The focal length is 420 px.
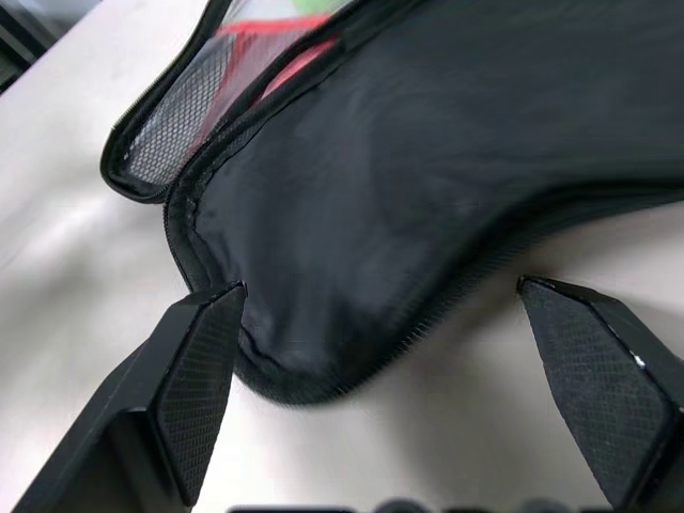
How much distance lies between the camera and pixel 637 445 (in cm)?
6.5

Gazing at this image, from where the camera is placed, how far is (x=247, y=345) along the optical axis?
0.12m

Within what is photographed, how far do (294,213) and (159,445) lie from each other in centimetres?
9.3

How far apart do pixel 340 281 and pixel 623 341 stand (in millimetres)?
68

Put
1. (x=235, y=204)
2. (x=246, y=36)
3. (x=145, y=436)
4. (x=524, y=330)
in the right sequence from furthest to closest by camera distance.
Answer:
1. (x=246, y=36)
2. (x=235, y=204)
3. (x=524, y=330)
4. (x=145, y=436)

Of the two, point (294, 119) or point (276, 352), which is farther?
point (294, 119)

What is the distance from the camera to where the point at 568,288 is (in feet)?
0.29

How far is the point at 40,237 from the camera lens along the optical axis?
24.6 cm

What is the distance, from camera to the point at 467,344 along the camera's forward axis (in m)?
0.10

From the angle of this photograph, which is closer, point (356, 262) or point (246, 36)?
point (356, 262)

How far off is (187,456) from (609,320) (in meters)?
0.08

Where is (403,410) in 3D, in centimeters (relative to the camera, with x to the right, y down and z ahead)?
(1.6, 3.7, 10.0)

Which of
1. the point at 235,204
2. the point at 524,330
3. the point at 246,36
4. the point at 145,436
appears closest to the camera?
the point at 145,436

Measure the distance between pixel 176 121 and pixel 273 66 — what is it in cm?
6.3

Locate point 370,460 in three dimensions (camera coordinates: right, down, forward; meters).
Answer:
(0.008, 0.048, 0.097)

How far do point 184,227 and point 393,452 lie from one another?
0.12 m

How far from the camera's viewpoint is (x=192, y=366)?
0.07 m

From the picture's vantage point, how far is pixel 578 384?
0.261 ft

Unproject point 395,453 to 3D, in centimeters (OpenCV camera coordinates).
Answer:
(1.4, 4.5, 9.6)

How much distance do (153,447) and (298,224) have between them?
0.09 metres

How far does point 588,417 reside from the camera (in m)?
0.08

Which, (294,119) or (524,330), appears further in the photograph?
(294,119)

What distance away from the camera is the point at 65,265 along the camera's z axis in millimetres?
219
